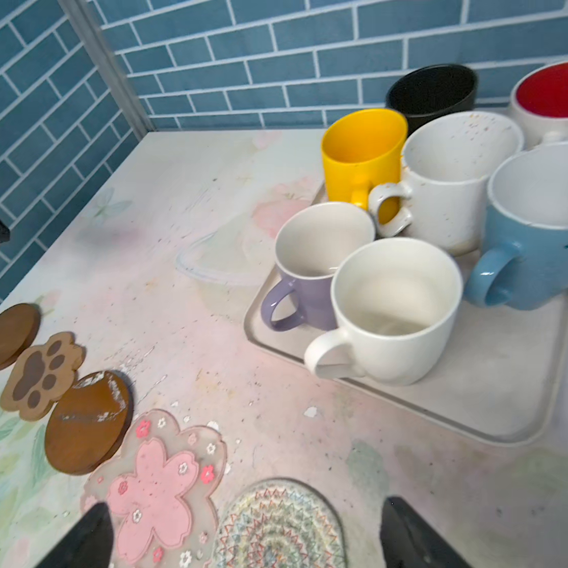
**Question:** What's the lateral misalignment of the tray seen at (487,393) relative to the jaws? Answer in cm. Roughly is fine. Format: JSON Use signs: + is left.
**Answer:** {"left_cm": -20}

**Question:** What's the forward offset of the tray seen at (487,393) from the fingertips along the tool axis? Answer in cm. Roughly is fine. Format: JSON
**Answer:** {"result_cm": 16}

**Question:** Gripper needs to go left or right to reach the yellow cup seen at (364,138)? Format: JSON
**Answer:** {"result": "right"}

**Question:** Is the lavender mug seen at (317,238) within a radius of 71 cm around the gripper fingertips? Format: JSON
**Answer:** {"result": true}

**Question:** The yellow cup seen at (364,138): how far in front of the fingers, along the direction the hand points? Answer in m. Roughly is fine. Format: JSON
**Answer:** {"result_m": 0.34}

